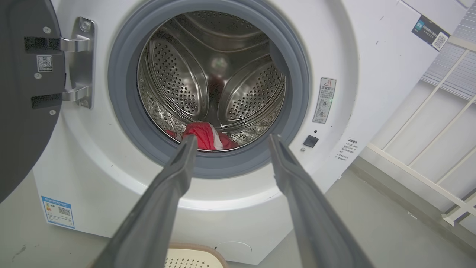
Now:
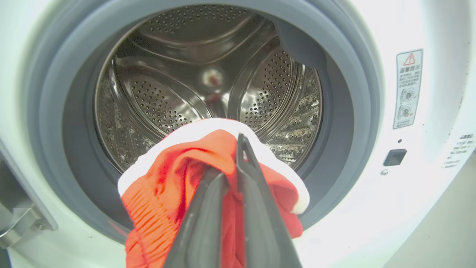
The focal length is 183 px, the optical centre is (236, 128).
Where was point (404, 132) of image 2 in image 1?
[319, 126]
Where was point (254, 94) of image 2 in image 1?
[246, 90]
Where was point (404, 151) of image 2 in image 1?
[316, 139]
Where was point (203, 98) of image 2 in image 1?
[207, 77]
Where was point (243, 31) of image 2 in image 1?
[254, 39]
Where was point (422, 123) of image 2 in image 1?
[330, 125]
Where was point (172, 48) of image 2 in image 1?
[198, 30]
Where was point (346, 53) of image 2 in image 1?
[295, 67]
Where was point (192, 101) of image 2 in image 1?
[198, 76]
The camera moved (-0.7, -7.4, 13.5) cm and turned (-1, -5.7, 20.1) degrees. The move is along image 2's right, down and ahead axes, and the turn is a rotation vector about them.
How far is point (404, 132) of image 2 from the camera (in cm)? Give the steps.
Same point in image 1: (319, 126)
Lens distortion: too large to triangulate
Estimated depth ~ 19.4 cm
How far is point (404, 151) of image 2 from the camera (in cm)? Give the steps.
Same point in image 1: (316, 139)
Lens distortion: too large to triangulate
Estimated depth ~ 20.6 cm
